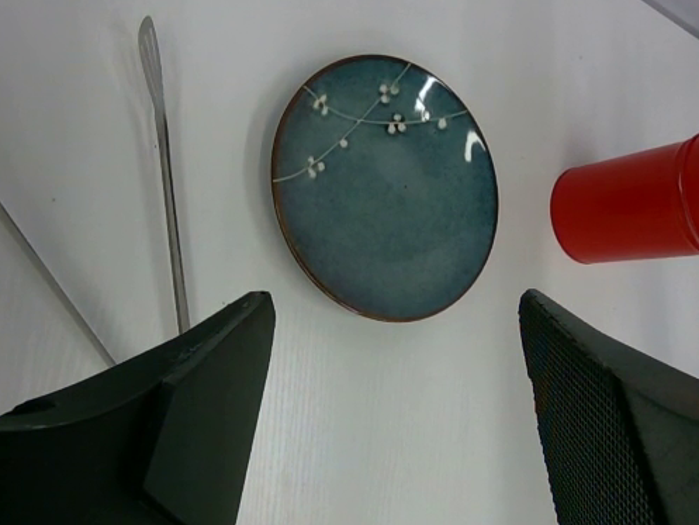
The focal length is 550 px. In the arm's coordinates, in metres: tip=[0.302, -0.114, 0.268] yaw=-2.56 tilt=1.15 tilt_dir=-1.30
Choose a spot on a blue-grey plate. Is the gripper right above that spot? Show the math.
Blue-grey plate: pixel (386, 182)
Going straight down, the gripper lands at: (176, 322)
Error right in the image ≈ 0.155 m
Error up in the image ≈ 0.115 m
Image right, in the arm's axes = (cos(yaw), sin(yaw)) = (cos(-2.56), sin(-2.56)) = (-0.836, -0.549)
Image up, in the arm's axes = (-sin(yaw), cos(yaw)) = (0.549, -0.836)
Move = error right × image right + error up × image up = 0.155 × (-0.836, -0.549) + 0.115 × (0.549, -0.836) = (-0.066, -0.181) m
Target = tip + move = (0.302, -0.114) + (-0.066, -0.181) = (0.236, -0.295) m
Distance to move = √((-0.066)² + (-0.181)²) = 0.193 m
Lined up (within 0.02 m)? 0.193 ≥ 0.02, so no
